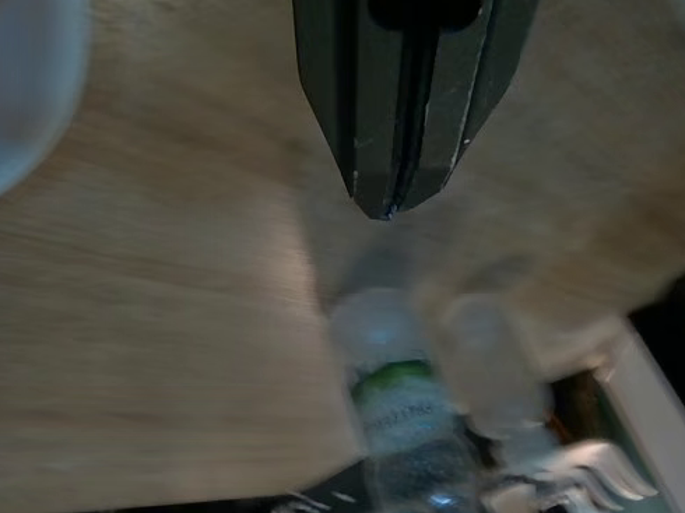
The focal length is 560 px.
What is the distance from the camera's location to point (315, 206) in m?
0.27

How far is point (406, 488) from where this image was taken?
0.999 ft

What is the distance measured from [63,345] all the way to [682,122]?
14.33 inches

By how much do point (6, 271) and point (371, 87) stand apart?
234 millimetres

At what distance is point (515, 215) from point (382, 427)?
0.15m

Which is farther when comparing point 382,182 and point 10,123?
point 10,123

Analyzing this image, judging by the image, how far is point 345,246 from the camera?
1.012 ft

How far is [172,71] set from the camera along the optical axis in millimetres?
190

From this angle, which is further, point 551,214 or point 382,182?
point 551,214

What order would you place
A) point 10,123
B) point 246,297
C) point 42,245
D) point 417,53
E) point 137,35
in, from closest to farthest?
point 417,53 → point 10,123 → point 137,35 → point 42,245 → point 246,297

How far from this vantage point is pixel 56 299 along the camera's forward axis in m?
0.27

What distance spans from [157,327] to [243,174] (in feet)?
0.43

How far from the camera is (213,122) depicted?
212 millimetres

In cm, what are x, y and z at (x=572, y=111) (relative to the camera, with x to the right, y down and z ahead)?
(11.0, -7.0, 26.7)

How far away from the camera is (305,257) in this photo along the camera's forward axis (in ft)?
1.01

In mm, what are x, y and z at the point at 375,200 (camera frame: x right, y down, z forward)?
(6, -10, 95)

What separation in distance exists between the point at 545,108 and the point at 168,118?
169 mm

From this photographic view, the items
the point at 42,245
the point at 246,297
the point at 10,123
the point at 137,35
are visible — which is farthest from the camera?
the point at 246,297

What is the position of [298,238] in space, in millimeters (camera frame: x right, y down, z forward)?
(-23, -10, 290)

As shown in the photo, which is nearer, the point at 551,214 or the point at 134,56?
the point at 134,56

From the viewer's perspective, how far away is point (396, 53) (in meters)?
0.07

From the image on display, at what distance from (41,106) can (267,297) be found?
0.679ft

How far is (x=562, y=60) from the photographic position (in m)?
0.24
